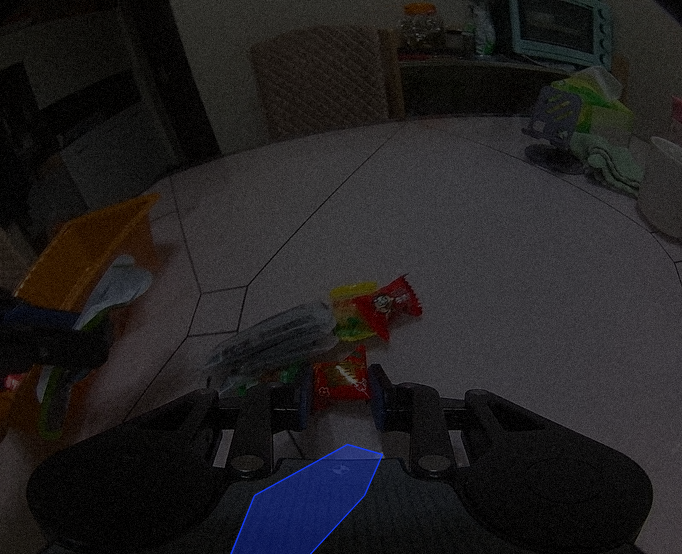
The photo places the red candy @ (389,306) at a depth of 7.3 inches.
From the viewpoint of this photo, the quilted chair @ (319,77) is 33.9 inches away.
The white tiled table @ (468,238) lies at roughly 9.5 inches from the camera.
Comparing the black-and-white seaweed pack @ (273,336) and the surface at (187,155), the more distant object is the surface at (187,155).
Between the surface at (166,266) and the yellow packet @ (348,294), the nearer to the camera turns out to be the yellow packet @ (348,294).
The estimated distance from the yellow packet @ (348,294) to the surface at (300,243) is 3.6 inches.
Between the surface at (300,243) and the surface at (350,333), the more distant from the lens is the surface at (300,243).
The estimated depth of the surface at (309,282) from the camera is 9.4 inches.
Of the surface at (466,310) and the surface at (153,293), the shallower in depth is the surface at (466,310).
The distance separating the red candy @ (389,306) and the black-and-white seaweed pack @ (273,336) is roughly 2.7 inches.
